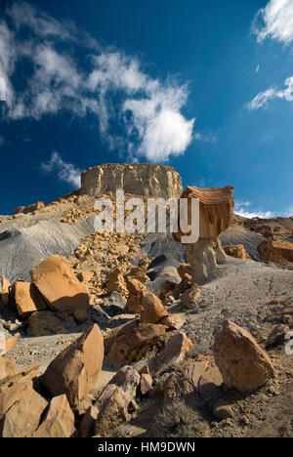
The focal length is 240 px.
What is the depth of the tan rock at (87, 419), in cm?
286.9
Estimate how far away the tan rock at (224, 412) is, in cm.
251.4
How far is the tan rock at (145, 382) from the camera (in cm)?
359.7
